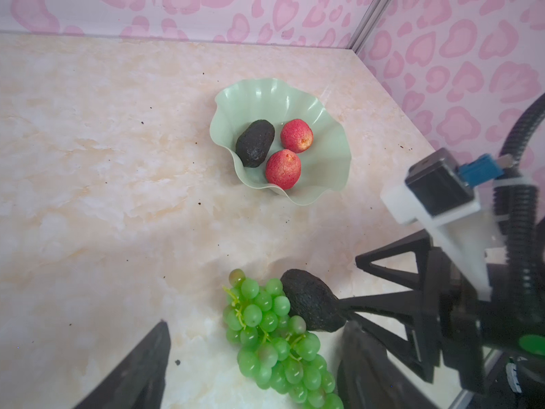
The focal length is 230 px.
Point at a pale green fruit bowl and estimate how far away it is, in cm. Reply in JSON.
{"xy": [263, 98], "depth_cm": 39.5}
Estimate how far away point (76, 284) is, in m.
0.237
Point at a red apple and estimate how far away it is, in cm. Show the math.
Location: (284, 164)
Endpoints: (268, 160), (299, 176)
Span in the image = √((299 − 268)² + (176 − 160)²) = 35 px
Real span ≈ 5.2 cm
Depth = focal length × real span ÷ span in the image = 230 × 5.2 ÷ 35 = 34.2 cm
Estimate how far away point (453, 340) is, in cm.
14.8
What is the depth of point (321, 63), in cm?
61.1
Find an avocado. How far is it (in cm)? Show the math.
Location: (257, 138)
Endpoints: (239, 136), (268, 149)
Span in the image = √((268 − 239)² + (149 − 136)²) = 32 px
Real span ≈ 4.7 cm
Depth = focal length × real span ÷ span in the image = 230 × 4.7 ÷ 32 = 33.8 cm
